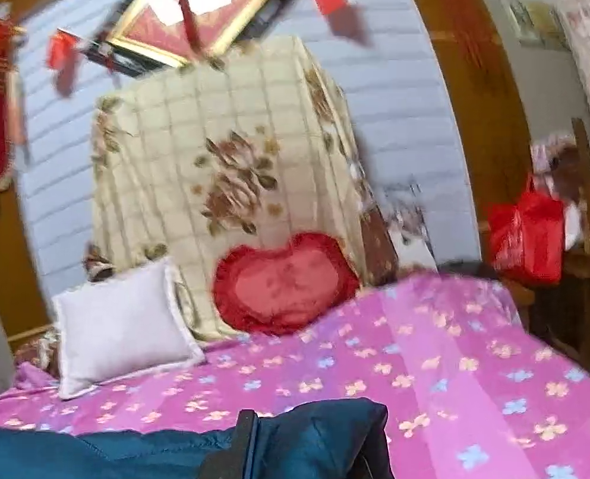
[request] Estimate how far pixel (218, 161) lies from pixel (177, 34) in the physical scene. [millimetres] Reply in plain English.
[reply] Between pixel (177, 34) and pixel (218, 161), the distance is 613 mm.
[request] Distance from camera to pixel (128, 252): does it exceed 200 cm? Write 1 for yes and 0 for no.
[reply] 0
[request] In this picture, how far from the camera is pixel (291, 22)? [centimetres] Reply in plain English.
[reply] Pixel (291, 22) sits 126.8 cm from the camera.
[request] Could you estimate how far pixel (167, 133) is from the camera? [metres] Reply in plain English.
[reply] From the lens, pixel (167, 133) is about 1.157 m away.
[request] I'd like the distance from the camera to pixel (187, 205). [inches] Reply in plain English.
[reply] Pixel (187, 205) appears at a camera distance of 46.5 in.
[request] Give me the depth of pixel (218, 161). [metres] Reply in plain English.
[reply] Measured from the camera, pixel (218, 161) is 1.175 m away.
